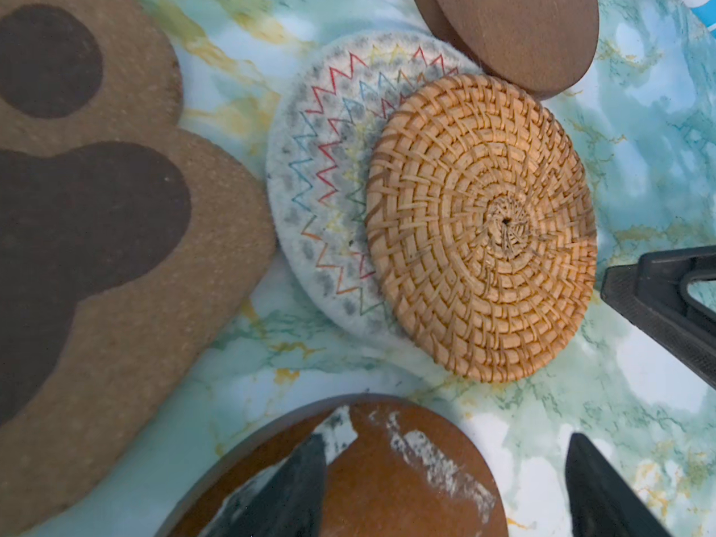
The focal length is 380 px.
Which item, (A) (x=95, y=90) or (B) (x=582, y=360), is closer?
(A) (x=95, y=90)

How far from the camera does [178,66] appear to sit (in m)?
0.111

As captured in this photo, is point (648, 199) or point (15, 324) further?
point (648, 199)

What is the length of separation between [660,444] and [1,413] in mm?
243

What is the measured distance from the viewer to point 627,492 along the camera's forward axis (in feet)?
0.222

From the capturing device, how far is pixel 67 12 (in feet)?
0.341

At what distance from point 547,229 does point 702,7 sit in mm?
306

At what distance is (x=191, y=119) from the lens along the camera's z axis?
0.117m

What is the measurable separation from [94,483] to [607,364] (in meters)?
0.185

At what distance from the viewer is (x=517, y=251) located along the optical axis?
5.37 inches

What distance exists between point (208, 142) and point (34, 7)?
42 mm

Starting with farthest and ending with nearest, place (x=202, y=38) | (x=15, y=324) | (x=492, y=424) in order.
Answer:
1. (x=492, y=424)
2. (x=202, y=38)
3. (x=15, y=324)

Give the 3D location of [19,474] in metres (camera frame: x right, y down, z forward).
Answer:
(-0.065, 0.038, 0.098)

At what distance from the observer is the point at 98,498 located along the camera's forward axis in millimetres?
107

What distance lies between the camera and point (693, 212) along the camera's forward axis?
20.0 cm

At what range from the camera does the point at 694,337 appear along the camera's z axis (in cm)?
11.5

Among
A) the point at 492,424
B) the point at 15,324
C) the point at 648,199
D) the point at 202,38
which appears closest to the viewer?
the point at 15,324

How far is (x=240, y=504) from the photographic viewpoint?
0.104 meters

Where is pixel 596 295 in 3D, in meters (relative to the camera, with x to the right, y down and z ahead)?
(0.116, 0.013, 0.166)

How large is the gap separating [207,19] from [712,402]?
30.0 cm

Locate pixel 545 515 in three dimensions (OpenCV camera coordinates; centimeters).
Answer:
(7.6, 9.3, 14.8)

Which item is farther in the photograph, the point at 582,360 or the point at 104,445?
the point at 582,360

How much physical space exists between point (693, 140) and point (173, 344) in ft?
0.978
